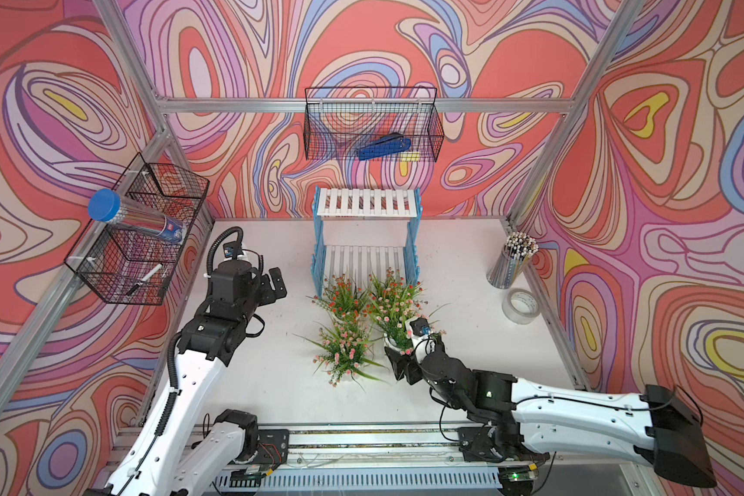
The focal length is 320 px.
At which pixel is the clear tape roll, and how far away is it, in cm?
(520, 305), 98.5 cm
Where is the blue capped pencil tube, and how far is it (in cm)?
(129, 215), 66.3 cm
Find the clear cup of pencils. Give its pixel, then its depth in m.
(518, 247), 0.900 m
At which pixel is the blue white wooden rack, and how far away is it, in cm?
(351, 241), 113.5 cm
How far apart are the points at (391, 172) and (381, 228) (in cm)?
20.8
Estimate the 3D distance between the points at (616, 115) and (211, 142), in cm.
112.5
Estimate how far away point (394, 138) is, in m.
0.893
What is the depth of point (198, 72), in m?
0.857
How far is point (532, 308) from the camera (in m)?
0.966
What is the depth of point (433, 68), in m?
0.868
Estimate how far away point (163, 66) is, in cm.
84.0
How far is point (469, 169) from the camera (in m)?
1.116
